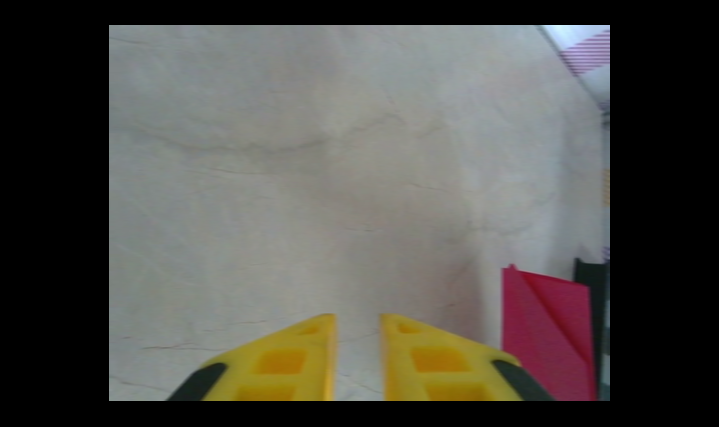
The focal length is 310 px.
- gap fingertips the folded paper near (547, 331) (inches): 9.0
